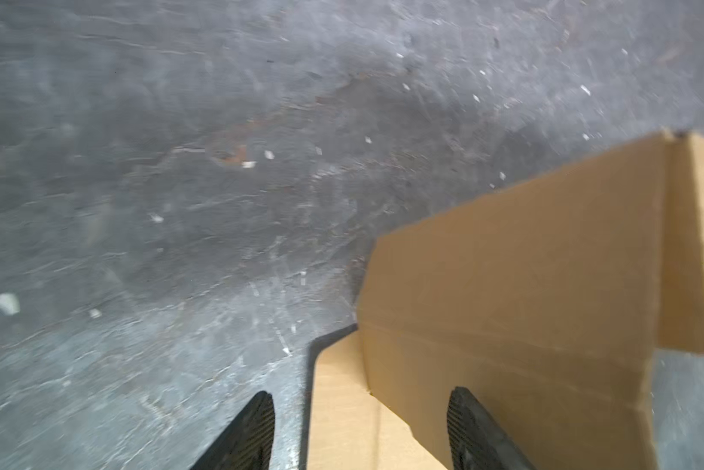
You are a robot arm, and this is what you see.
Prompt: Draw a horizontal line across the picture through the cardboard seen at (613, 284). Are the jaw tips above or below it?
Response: Below.

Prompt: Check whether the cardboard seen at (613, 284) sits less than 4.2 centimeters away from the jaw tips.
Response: No.

